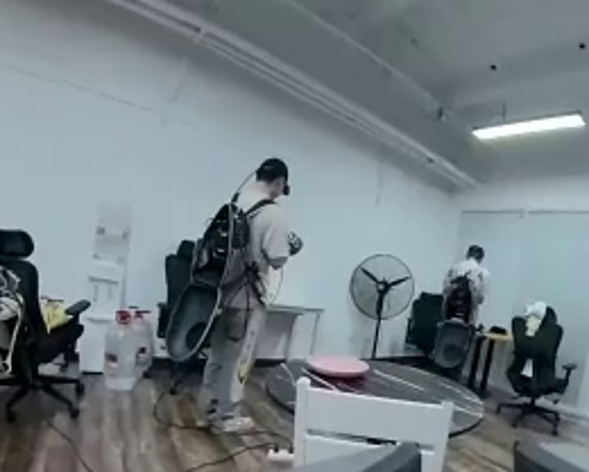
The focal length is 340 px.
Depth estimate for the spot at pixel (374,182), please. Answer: 13.6 feet
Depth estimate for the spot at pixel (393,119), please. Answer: 13.2 feet
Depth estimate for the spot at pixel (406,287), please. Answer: 13.1 feet
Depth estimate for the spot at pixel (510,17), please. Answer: 8.2 feet
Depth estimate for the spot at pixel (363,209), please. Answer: 13.3 feet
